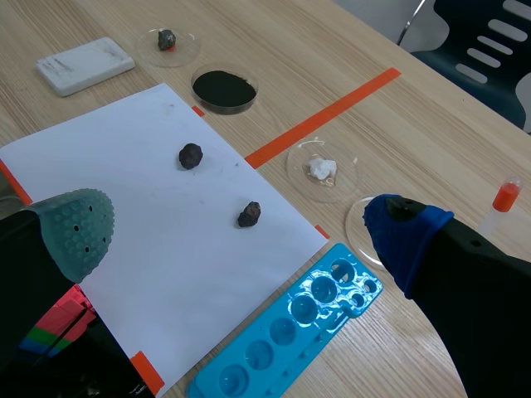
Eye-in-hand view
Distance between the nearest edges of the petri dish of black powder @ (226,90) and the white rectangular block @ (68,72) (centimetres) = 7.6
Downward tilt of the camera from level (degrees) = 58
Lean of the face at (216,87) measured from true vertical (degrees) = 87
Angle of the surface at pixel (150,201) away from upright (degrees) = 90
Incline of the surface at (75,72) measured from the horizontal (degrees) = 0
